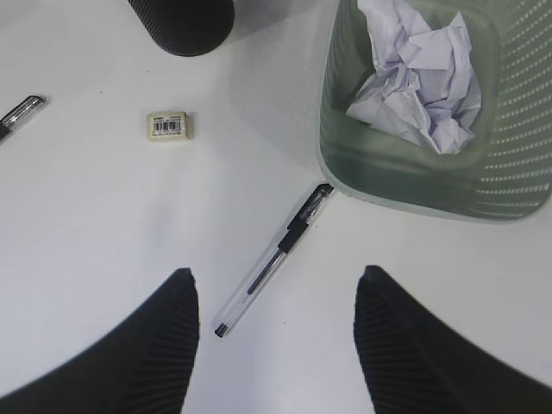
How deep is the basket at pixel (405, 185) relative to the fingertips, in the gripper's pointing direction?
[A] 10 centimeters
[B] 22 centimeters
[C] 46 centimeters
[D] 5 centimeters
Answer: B
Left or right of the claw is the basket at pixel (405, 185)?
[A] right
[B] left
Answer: A
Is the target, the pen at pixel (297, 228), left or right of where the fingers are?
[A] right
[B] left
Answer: A
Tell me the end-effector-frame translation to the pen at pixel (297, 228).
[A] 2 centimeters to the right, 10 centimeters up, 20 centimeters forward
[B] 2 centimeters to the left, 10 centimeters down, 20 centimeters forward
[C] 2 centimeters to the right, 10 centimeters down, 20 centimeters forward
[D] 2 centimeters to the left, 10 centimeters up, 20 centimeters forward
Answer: C
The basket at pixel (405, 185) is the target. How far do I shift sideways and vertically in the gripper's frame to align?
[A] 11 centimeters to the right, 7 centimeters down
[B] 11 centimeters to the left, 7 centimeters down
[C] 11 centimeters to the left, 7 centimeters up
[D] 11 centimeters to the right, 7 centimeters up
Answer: A
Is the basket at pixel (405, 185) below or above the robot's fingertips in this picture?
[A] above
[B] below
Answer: A
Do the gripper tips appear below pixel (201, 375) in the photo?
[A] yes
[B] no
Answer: B
